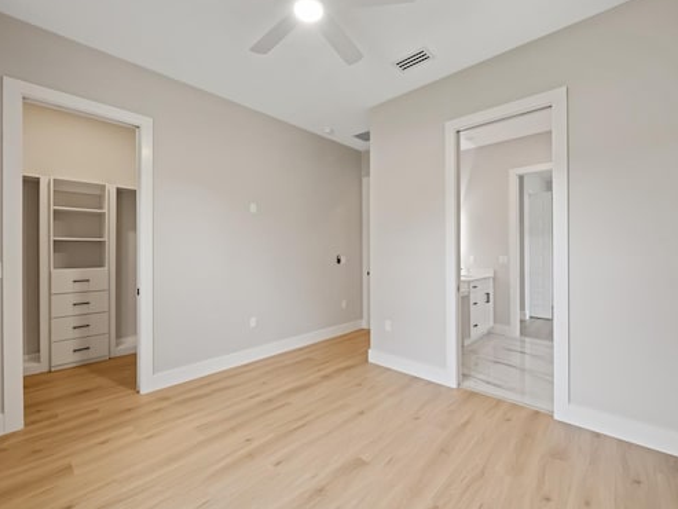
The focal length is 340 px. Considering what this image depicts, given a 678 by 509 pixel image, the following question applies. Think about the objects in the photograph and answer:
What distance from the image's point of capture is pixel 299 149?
14.0ft

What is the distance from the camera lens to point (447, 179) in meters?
3.07

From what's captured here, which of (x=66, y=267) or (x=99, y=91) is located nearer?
(x=99, y=91)

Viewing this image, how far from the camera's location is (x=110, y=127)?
4.02m

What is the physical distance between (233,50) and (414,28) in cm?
141

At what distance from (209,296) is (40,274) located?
180cm

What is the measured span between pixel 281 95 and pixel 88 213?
274 centimetres

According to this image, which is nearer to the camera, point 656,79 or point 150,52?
point 656,79

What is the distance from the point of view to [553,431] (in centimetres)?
230

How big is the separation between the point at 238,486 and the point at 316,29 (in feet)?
9.42

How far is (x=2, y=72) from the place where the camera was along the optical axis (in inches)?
88.0

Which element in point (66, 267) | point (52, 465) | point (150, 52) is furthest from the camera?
point (66, 267)

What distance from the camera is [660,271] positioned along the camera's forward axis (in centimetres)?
204

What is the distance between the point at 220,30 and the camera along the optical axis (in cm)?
237

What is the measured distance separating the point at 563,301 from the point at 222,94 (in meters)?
3.55

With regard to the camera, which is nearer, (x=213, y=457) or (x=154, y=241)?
(x=213, y=457)

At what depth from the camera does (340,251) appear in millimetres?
4943

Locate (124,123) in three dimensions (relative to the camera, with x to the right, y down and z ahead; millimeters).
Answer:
(-1829, -1127, 2829)

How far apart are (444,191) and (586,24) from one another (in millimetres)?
1500

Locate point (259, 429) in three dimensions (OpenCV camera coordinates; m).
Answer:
(-0.55, 1.19, 2.36)

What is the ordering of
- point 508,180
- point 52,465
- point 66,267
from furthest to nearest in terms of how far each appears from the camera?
1. point 508,180
2. point 66,267
3. point 52,465

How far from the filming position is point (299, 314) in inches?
171

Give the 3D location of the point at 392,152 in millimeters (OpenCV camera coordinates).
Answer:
(566, -1090, 3507)
